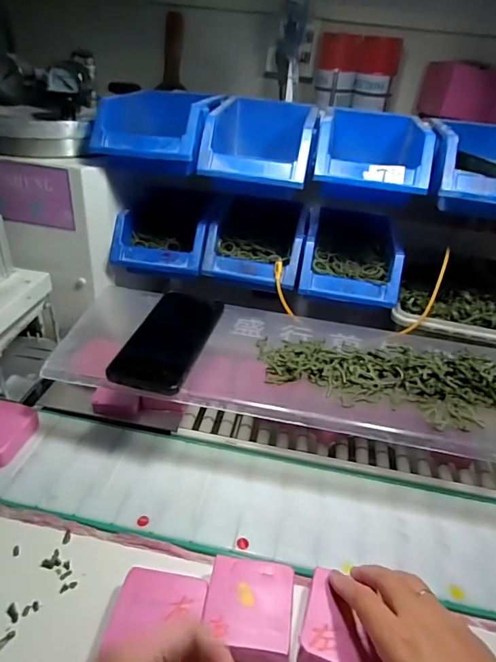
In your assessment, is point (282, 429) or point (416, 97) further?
point (416, 97)

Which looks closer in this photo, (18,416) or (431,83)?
(18,416)

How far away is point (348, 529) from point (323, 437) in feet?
0.38

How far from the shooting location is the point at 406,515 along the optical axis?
17.61 inches

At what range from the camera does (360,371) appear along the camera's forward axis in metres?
0.46

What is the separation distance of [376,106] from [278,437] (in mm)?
568

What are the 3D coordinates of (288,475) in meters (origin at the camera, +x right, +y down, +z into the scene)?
(0.043, 0.153, 0.478)

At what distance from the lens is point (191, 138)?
499mm

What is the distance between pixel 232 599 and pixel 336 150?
1.749 ft

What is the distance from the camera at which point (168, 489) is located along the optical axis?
44.8 centimetres

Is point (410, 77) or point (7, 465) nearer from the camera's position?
point (7, 465)

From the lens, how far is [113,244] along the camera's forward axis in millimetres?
593

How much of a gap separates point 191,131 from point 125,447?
0.36 m

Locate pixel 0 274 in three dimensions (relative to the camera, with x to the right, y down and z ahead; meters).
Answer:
(-0.304, -0.069, 0.551)

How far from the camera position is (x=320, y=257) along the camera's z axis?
577mm

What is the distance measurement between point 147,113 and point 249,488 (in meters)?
0.49

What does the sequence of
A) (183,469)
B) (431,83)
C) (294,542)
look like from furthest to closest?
(431,83) > (183,469) > (294,542)

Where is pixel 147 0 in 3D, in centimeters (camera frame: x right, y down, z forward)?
(-16.7, -55.2, 75.0)

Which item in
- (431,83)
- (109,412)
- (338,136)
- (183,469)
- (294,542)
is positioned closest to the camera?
(294,542)

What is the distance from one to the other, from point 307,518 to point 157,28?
0.81 metres

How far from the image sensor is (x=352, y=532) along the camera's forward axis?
425 millimetres

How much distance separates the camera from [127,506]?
430 millimetres

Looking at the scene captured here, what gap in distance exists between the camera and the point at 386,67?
0.71m
